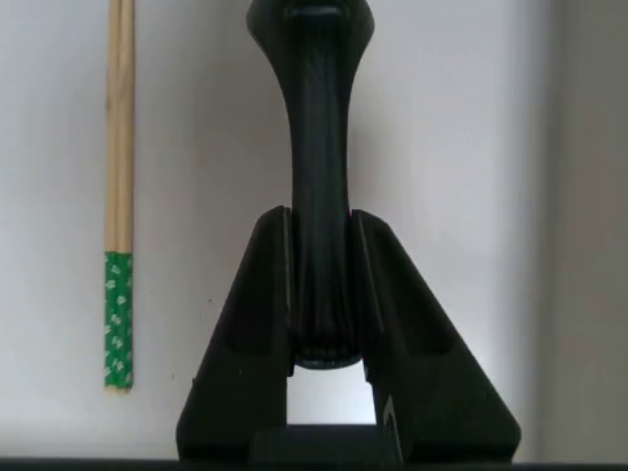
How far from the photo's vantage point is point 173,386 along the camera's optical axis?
9.45 inches

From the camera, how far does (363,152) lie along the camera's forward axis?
24.9 cm

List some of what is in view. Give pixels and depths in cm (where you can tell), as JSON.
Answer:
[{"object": "drawer floor", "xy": [463, 196], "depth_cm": 25.3}, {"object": "chopsticks", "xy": [119, 196], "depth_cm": 23.5}, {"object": "black utensil", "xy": [318, 118]}]

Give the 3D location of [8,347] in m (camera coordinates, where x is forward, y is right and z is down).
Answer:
(0.231, -0.174, 0.064)

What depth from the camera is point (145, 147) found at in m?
0.240

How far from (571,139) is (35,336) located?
306mm

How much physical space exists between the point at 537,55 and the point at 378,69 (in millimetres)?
90

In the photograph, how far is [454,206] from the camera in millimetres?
253

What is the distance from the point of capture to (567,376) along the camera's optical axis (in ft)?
0.701

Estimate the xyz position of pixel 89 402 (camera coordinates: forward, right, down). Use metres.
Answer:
(0.237, -0.130, 0.096)

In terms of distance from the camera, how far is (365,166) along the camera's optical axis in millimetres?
249

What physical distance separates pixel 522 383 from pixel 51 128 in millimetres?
303

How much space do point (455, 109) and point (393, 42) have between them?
0.053 m

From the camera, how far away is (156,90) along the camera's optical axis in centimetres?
24.0

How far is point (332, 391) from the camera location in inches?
8.73
